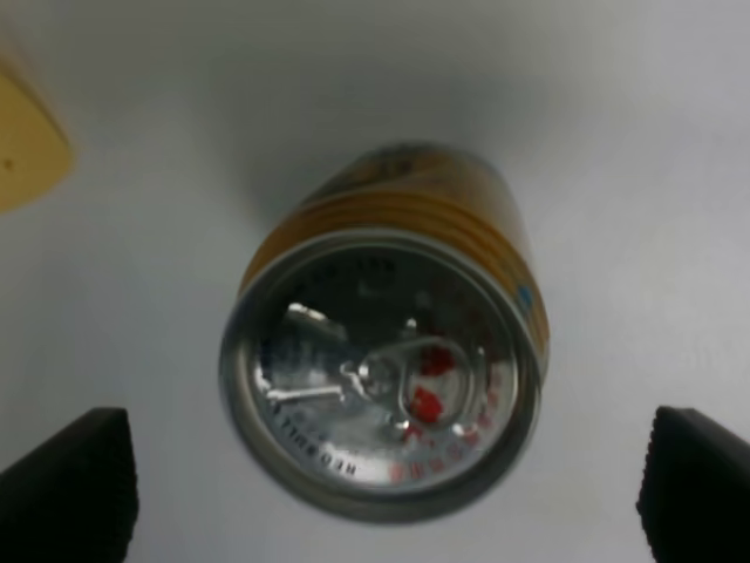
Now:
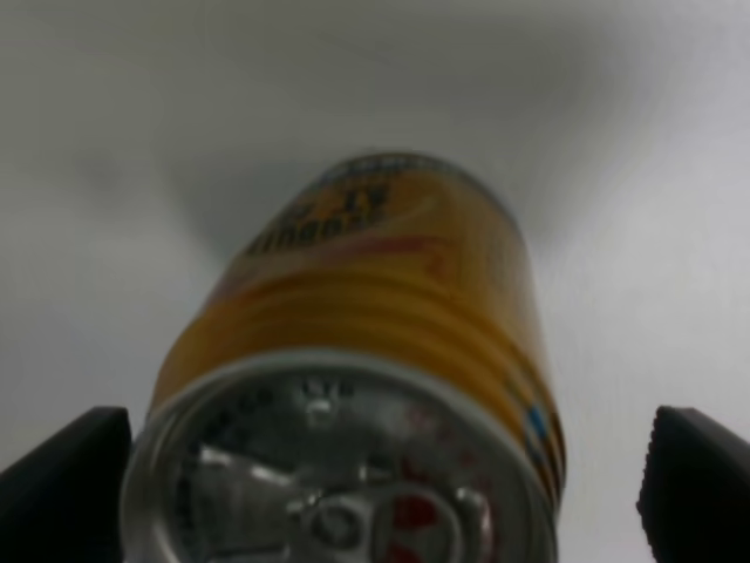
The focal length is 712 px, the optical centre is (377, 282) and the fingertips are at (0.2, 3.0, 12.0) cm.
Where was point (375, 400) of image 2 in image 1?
[410, 272]
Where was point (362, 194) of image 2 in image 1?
[391, 165]
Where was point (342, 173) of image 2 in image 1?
[376, 154]
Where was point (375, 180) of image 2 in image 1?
[400, 157]
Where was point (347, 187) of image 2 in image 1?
[379, 162]
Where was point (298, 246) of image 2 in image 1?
[345, 191]
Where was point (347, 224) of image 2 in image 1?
[382, 179]
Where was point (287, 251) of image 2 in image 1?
[337, 193]
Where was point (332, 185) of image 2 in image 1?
[368, 161]
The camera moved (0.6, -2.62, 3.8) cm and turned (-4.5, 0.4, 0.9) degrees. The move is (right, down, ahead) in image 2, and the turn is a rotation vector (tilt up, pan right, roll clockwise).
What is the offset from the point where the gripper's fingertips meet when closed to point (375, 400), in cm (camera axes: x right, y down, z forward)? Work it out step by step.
Same point in image 1: (410, 272)
Lens distortion: small
With the camera's turn undone = (410, 272) rotated by (4.5, -0.4, -0.9) degrees = (405, 215)
Disparity in y = 215 - 400 = -185 px
Pixels from centre = 215 - 282 = -67 px
Depth = (focal length × move down - pixels from centre × move ahead) / disparity = (712 × (-2.62) - (-67) × 3.8) / (-185) = (-1865.44 - (-254.6)) / (-185) = -1610.84 / (-185) = 8.7 cm
Right of the camera = (x - centre x) × depth / focal length = (375 - 377) × 8.7 / 712 = 0.0 cm
Down from the camera = (y - centre y) × depth / focal length = (400 - 282) × 8.7 / 712 = 1.4 cm
Offset = (right, down, depth) - fingertips = (0.0, 1.4, 8.7) - (0.2, 3.0, 12.0) = (-0.2, -1.6, -3.3) cm
Would closing now pinch that exact spot? no
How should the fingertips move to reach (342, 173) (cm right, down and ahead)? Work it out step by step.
Same point in image 1: (376, 154)
Lens distortion: small
With the camera's turn undone = (376, 154) rotated by (4.5, -0.4, -0.9) degrees = (368, 95)
Disparity in y = 95 - 173 = -78 px
Pixels from centre = 95 - 282 = -187 px
Depth = (focal length × move down - pixels from centre × move ahead) / disparity = (712 × (-2.62) - (-187) × 3.8) / (-78) = (-1865.44 - (-710.6)) / (-78) = -1154.84 / (-78) = 14.8 cm
Right of the camera = (x - centre x) × depth / focal length = (342 - 377) × 14.8 / 712 = -0.7 cm
Down from the camera = (y - centre y) × depth / focal length = (173 - 282) × 14.8 / 712 = -2.3 cm
Offset = (right, down, depth) - fingertips = (-0.7, -2.3, 14.8) - (0.2, 3.0, 12.0) = (-0.9, -5.3, 2.8) cm
Would closing now pinch that exact spot? no
